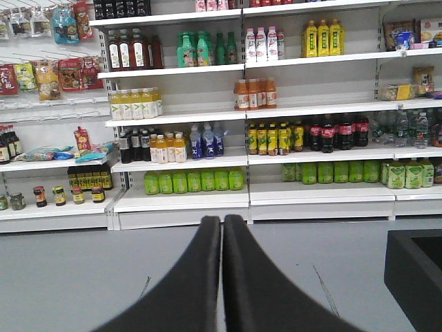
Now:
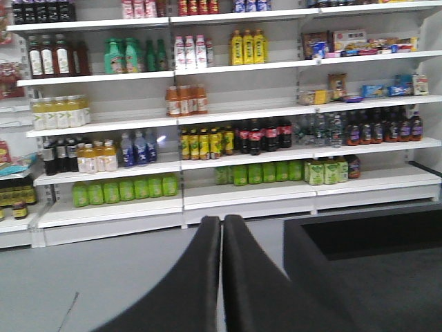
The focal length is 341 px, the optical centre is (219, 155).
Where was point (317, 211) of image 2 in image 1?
[395, 217]
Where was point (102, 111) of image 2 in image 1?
[173, 104]
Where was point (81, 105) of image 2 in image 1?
[154, 97]
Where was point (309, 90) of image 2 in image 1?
[390, 84]
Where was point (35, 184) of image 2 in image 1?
[112, 171]
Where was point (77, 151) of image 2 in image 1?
[150, 141]
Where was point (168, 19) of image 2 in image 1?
[240, 10]
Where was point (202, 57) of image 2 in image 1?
[273, 49]
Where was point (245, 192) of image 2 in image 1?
[314, 191]
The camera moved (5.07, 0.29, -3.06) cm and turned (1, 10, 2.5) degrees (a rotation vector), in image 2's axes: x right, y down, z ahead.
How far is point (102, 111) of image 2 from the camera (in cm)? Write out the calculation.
Same point in image 1: (173, 104)
Lens distortion: small
Corrected for the turn = (173, 104) rotated by (-1, -10, -2.5) degrees = (108, 112)
Shift in x = 108 - 102 = 6 px, too small to triangulate
Depth by eye ≈ 231.4 cm
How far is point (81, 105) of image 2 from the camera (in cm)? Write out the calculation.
Same point in image 1: (154, 97)
Lens distortion: small
Corrected for the turn = (154, 97) rotated by (-1, -10, -2.5) degrees = (87, 105)
Shift in x = 87 - 81 = 6 px, too small to triangulate
Depth by eye ≈ 209.6 cm
